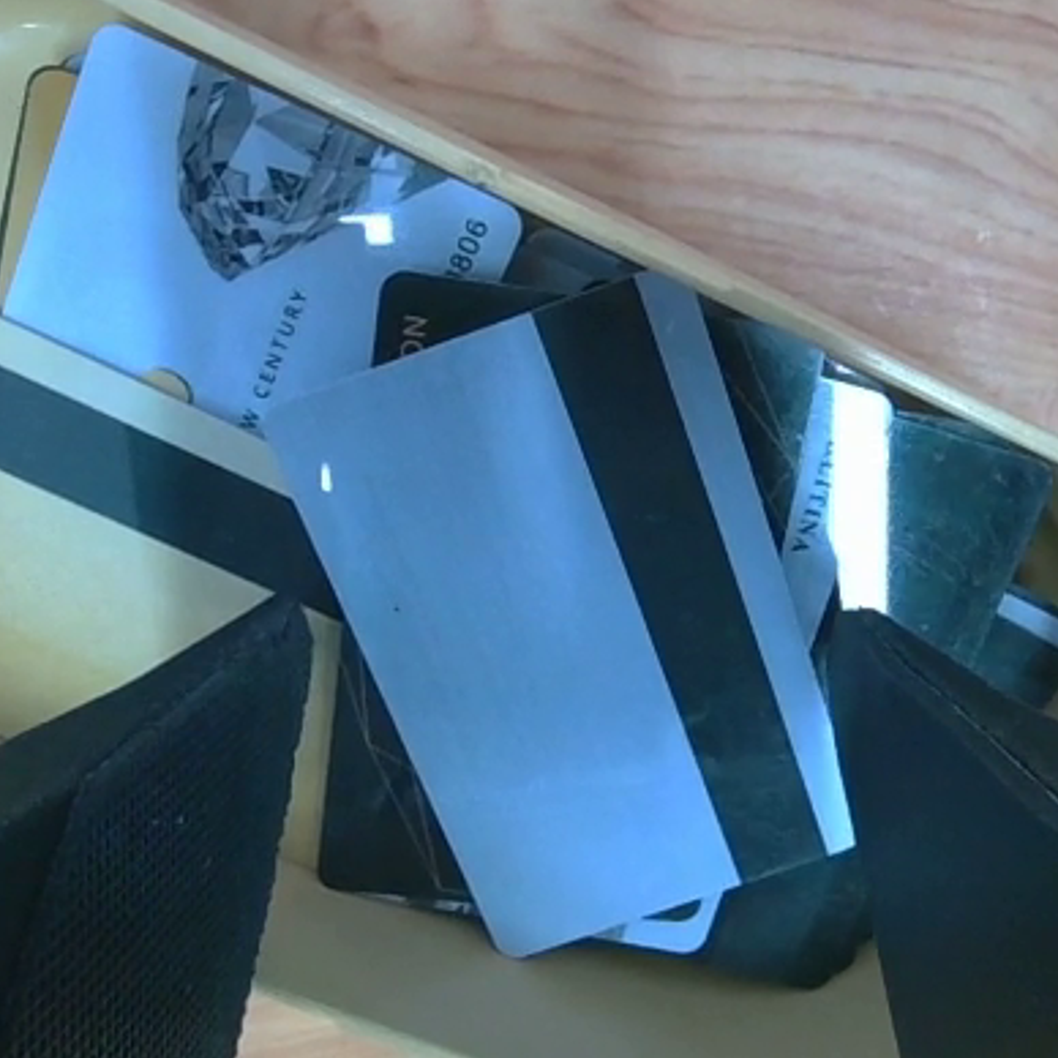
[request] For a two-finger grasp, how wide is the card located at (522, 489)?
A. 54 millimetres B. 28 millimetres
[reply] A. 54 millimetres
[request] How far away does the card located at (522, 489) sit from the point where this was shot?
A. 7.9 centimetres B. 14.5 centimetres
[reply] B. 14.5 centimetres
